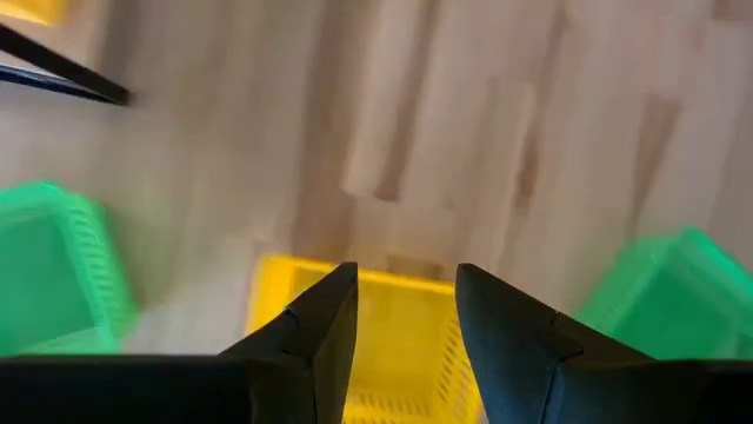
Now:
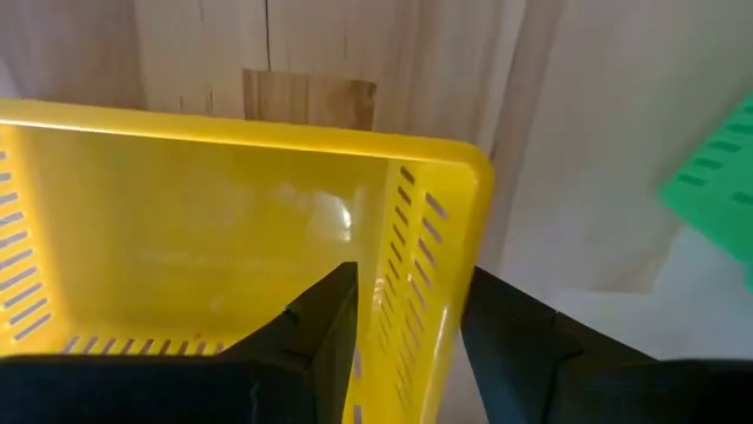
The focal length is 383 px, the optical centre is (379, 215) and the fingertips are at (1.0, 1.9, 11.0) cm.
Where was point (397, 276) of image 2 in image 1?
[450, 373]
